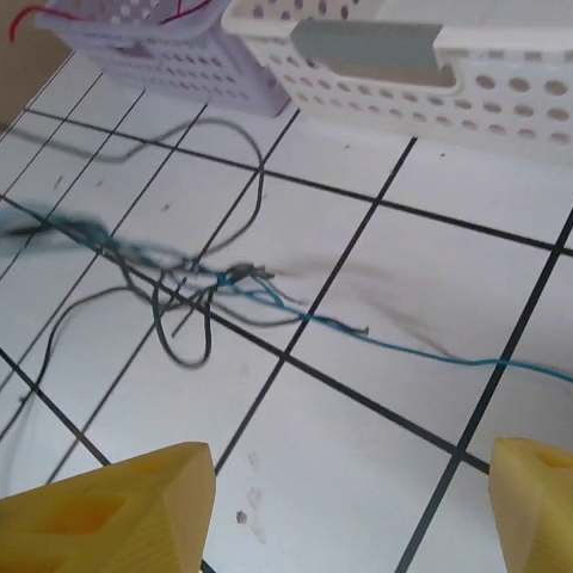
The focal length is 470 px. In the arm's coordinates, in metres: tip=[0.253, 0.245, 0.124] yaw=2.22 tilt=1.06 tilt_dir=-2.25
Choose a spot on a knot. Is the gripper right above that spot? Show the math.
Knot: pixel (216, 281)
Where the gripper would land: (465, 518)
Offset right in the image ≈ -0.130 m
Offset up in the image ≈ 0.138 m
Image right, in the arm's axes = (cos(yaw), sin(yaw)) = (cos(2.22), sin(2.22)) = (-0.605, 0.797)
Image up, in the arm's axes = (-sin(yaw), cos(yaw)) = (-0.797, -0.605)
Move = offset right × image right + offset up × image up = -0.130 × (-0.605, 0.797) + 0.138 × (-0.797, -0.605) = (-0.031, -0.187) m
Goal = tip + move = (0.253, 0.245) + (-0.031, -0.187) = (0.222, 0.058) m
Length of the move = √((-0.031)² + (-0.187)²) = 0.190 m
Lined up (within 0.02 m)? 0.190 ≥ 0.02, so no
